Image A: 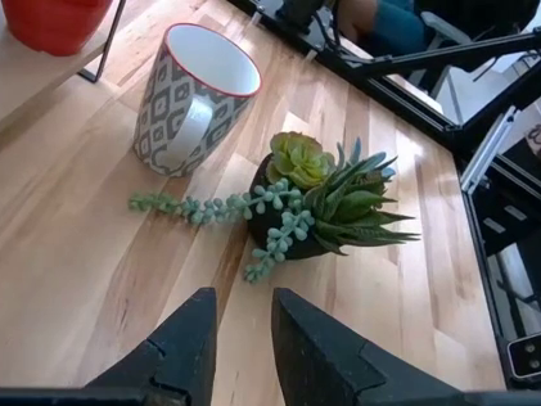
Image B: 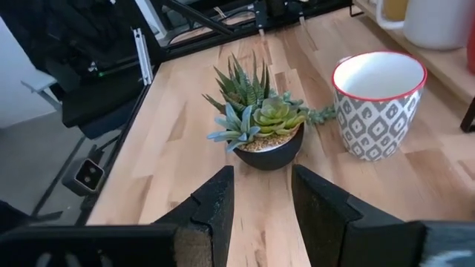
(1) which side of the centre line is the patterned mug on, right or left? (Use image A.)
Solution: Left
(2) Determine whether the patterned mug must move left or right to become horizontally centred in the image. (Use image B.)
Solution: Left
